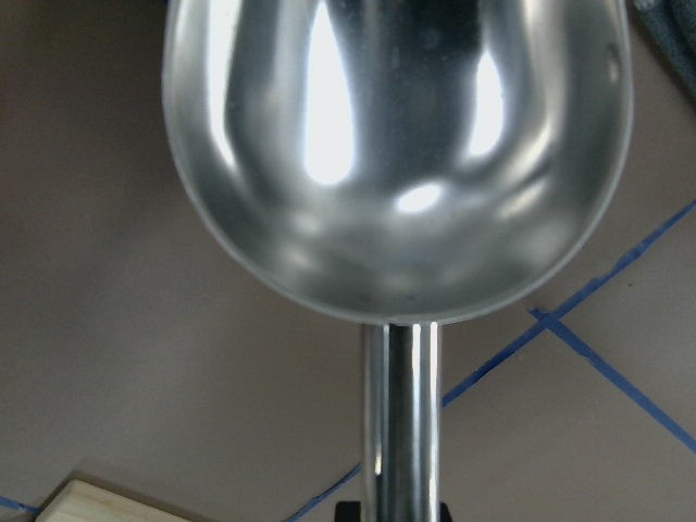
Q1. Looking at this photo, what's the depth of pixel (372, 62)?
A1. 12 centimetres or so.

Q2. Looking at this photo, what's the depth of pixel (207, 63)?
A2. 12 centimetres or so.

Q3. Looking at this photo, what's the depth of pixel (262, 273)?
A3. 12 centimetres or so.

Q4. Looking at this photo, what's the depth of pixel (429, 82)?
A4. 12 centimetres or so.

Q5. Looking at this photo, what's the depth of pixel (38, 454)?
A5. 38 centimetres or so.

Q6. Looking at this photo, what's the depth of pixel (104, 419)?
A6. 36 centimetres or so.

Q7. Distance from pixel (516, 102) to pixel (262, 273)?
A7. Best guess: 7 centimetres.

